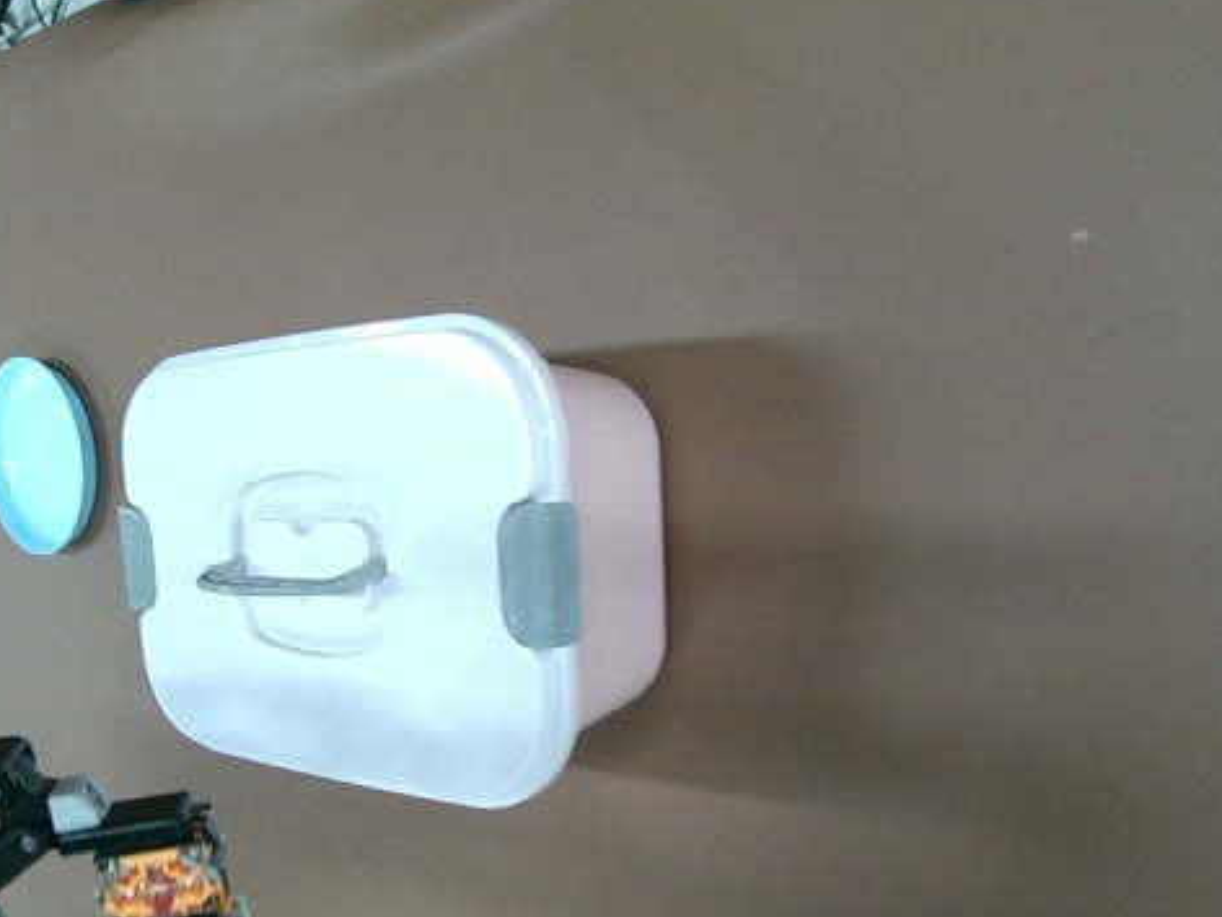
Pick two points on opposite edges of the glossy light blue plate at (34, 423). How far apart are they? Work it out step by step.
Actual span ≈ 18.0 cm
Edge pixels: (38, 361), (38, 553)
Span in pixels = 553 - 361 = 192 px
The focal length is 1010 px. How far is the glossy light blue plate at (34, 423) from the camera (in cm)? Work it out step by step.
Depth = focal length * actual span / span in pixels = 1010 * 18.0 / 192 = 94.7 cm
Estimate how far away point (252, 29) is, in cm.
71.9
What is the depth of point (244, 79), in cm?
73.1
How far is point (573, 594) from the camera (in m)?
0.455
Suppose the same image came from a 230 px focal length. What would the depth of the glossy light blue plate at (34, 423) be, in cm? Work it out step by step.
Depth = focal length * actual span / span in pixels = 230 * 18.0 / 192 = 21.6 cm
